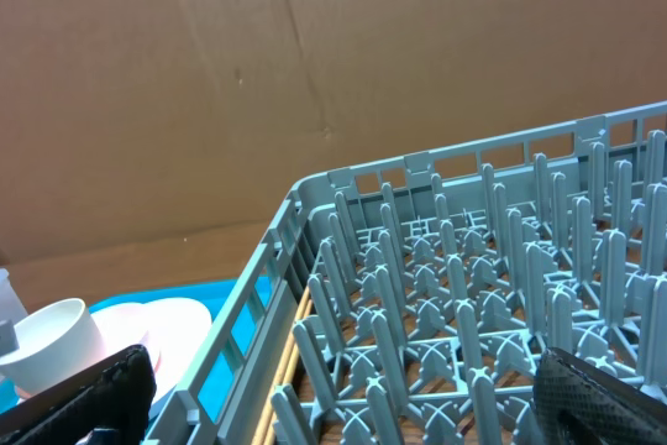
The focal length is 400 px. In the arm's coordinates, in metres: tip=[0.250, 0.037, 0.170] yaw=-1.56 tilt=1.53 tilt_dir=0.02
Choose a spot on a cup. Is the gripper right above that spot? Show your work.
Cup: at (46, 340)
Where the gripper would land: below the picture
Offset right in the picture ~ -0.270 m
Offset up in the picture ~ 0.171 m
Picture right, in the arm's axes = (cos(yaw), sin(yaw)) = (cos(-1.56), sin(-1.56)) = (0.011, -1.000)
Picture up, in the arm's axes = (-sin(yaw), cos(yaw)) = (1.000, 0.011)
Move = offset right * picture right + offset up * picture up = -0.270 * (0.011, -1.000) + 0.171 * (1.000, 0.011) = (0.168, 0.272) m
New position = tip + move = (0.250, 0.037) + (0.168, 0.272) = (0.418, 0.309) m
Length of the move = sqrt(0.168**2 + 0.272**2) = 0.320 m
Lined up (within 0.02 m)? 0.320 >= 0.02, so no
